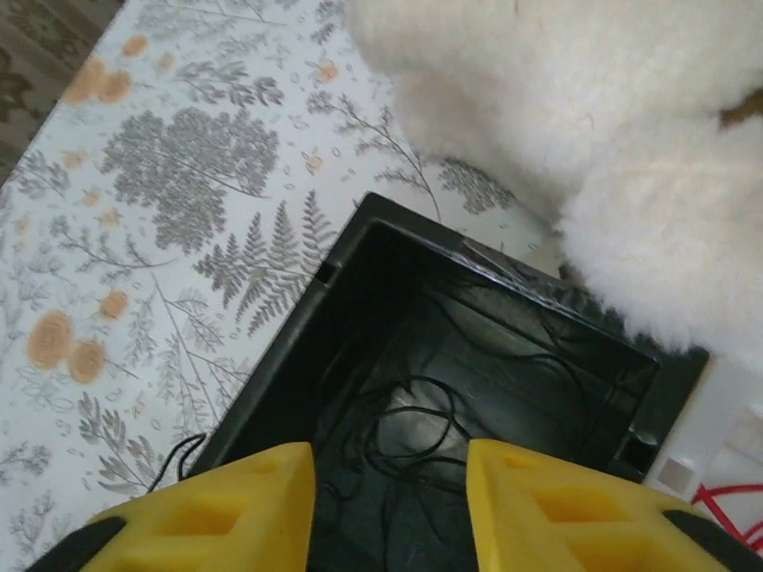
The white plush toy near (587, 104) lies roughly 109 millimetres from the fingertips.
